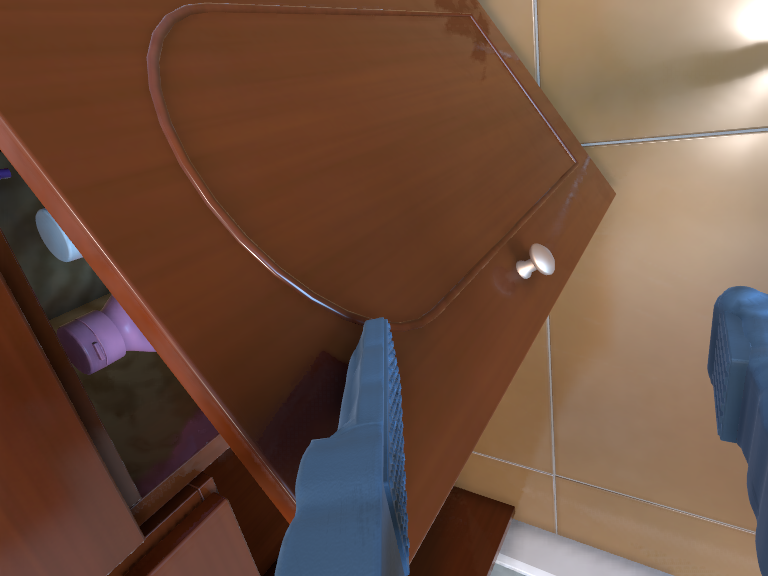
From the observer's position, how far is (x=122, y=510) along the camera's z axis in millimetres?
264

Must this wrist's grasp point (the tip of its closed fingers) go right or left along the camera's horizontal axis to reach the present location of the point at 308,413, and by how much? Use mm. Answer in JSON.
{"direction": "left", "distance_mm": 34}

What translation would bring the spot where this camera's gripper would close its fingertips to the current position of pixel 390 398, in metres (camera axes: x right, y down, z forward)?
(-0.003, 0.007, -0.055)

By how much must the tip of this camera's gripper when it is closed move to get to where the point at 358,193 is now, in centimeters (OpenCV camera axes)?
(-1.9, -8.0, 5.5)

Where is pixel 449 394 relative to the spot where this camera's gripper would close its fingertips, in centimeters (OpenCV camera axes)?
(2.8, 2.6, 3.1)

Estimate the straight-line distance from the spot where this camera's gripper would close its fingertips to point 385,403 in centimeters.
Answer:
6.1

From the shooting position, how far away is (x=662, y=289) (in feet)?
2.078

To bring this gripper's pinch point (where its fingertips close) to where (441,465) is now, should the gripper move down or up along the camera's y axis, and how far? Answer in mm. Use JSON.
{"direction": "down", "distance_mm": 52}

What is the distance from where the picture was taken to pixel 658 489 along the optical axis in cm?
77.0

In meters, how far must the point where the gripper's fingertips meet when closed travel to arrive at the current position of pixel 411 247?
0.083

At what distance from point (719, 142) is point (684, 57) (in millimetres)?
104

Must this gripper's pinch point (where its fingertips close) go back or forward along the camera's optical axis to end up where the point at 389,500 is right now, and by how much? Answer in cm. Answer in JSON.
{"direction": "back", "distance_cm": 8.7}

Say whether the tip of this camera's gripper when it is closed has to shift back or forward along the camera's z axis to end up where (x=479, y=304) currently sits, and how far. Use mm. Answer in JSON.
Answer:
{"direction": "forward", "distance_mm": 82}

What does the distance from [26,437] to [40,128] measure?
0.149 meters

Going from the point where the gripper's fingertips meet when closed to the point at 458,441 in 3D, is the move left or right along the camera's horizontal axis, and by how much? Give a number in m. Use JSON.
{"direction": "right", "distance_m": 0.031}

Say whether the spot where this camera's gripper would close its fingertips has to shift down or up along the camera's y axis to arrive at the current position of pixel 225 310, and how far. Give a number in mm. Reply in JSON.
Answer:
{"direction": "up", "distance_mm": 19}

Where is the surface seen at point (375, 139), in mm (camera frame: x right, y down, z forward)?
(-5, -93, 291)

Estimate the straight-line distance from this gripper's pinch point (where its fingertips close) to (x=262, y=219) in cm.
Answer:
8.3

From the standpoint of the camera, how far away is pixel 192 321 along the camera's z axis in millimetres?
167

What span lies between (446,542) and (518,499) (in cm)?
17.1
